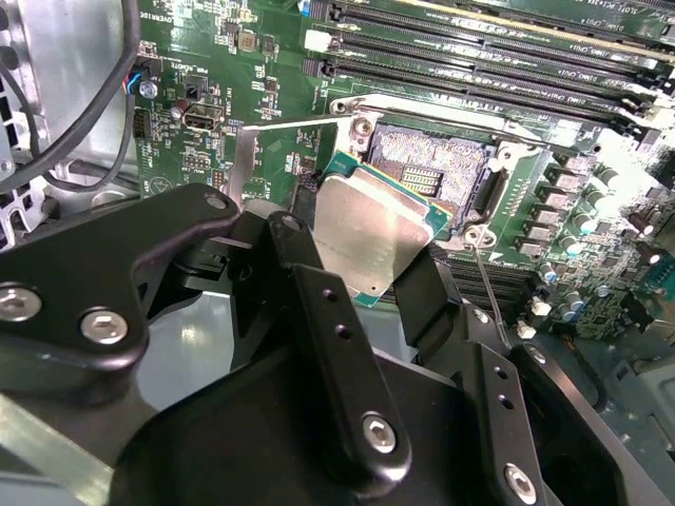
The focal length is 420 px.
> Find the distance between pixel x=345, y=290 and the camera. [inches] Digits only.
4
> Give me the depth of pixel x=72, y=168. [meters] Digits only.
0.23
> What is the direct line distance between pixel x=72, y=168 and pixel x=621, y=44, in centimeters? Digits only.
27
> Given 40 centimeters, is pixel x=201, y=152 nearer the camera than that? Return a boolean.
True
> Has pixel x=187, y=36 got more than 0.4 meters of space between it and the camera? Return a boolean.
False
